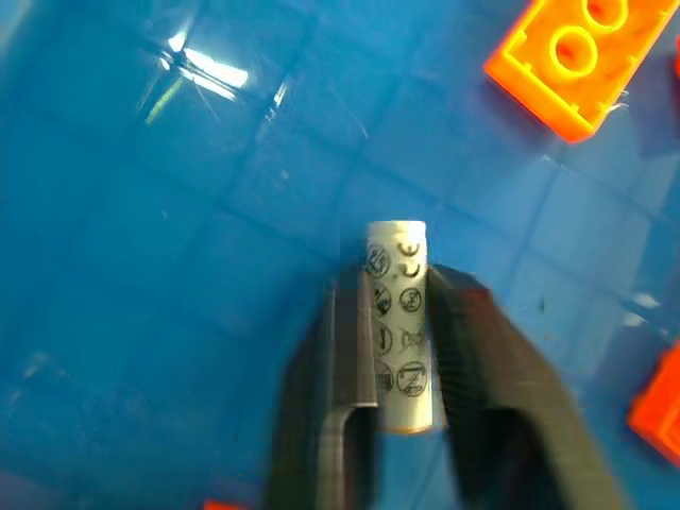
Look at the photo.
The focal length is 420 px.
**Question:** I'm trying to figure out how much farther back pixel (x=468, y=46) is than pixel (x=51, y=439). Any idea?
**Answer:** approx. 1.0 in

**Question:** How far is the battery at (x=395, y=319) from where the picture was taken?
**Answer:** approx. 3.7 in

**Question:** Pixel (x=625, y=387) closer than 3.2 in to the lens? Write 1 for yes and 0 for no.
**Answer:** 0

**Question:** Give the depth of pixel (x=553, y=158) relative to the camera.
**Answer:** approx. 4.6 in

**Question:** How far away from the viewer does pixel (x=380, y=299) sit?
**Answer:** approx. 3.7 in

